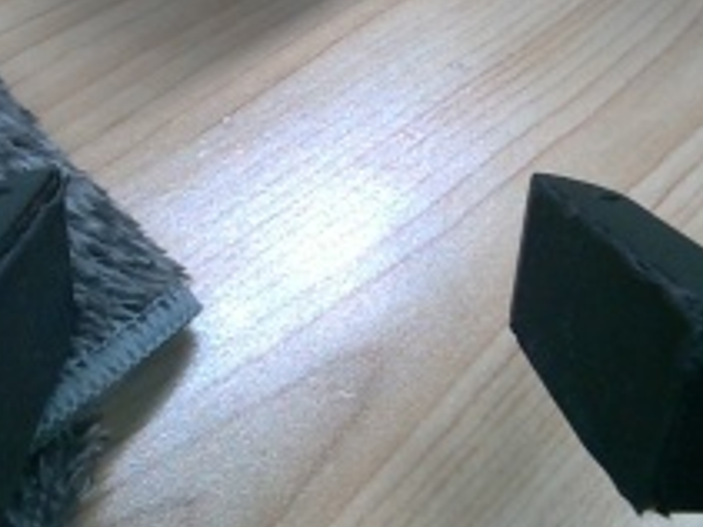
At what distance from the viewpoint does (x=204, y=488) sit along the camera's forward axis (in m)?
0.108

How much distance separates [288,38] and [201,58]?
21 millimetres

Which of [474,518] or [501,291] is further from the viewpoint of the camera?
[501,291]

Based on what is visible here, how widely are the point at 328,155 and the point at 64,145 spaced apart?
5.2cm

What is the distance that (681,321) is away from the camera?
0.241 feet

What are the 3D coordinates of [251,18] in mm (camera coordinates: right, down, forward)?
(-23, -55, 159)

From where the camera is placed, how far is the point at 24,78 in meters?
0.137

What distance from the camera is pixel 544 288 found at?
0.320 ft

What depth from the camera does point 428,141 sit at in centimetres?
15.3

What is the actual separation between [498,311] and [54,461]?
0.080 m

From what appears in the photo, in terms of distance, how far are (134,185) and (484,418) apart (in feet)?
0.244

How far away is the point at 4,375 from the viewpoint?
0.233ft

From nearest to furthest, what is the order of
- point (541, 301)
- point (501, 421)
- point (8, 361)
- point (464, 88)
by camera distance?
point (8, 361), point (541, 301), point (501, 421), point (464, 88)

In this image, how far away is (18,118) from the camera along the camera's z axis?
0.127m

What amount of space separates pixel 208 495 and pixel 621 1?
0.516 ft

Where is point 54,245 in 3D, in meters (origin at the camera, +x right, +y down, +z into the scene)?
(-0.037, -0.002, 0.087)

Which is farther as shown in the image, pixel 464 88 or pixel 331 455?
pixel 464 88

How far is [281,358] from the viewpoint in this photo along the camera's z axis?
122mm

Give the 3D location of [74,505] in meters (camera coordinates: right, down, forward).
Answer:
(-0.040, 0.035, 0.101)

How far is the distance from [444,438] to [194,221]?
0.187 ft

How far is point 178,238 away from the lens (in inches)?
5.04

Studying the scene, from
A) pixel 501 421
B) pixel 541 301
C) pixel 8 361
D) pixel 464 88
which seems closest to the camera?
pixel 8 361

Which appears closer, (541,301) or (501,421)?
(541,301)
